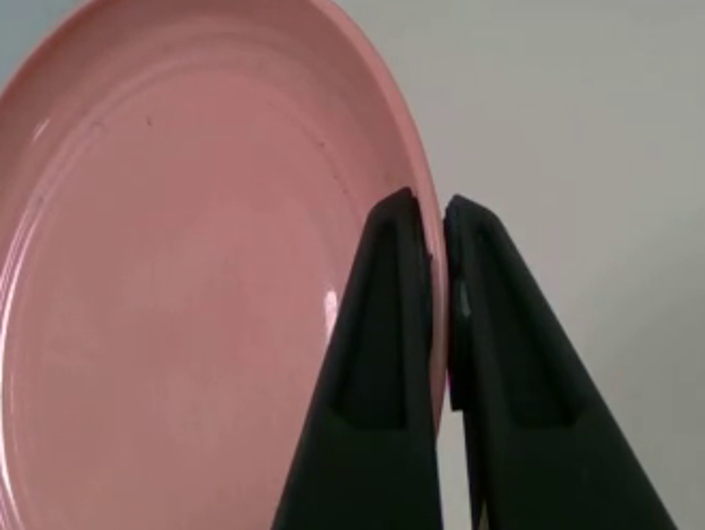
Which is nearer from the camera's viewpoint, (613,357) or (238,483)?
(238,483)

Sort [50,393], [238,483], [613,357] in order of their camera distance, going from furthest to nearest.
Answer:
[613,357], [50,393], [238,483]

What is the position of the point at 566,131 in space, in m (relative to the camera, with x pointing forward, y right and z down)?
(0.432, 0.135, -0.083)

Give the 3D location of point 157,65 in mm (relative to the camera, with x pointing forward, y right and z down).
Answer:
(177, -50, -51)

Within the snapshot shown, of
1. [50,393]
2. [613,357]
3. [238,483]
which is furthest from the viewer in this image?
[613,357]

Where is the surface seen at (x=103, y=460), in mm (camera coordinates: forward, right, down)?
(169, -59, 47)

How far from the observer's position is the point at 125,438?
167 mm

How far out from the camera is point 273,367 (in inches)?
5.82

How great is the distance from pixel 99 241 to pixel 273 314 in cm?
6.3

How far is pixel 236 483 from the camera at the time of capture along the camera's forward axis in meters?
0.146

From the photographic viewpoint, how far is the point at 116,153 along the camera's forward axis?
18.6 cm

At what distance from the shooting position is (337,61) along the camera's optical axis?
0.449ft

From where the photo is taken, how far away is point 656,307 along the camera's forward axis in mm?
333

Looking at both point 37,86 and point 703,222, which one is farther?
point 703,222

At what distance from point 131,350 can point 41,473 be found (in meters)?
0.039

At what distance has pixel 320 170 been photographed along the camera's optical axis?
14.7 cm

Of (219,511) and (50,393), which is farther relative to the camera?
(50,393)

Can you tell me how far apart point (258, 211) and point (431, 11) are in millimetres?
494

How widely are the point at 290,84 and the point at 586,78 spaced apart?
0.352m

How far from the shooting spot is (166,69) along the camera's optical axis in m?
0.176

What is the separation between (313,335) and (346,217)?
2.5 centimetres

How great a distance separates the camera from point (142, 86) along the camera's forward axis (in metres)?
0.181

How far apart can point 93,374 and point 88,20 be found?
0.091m
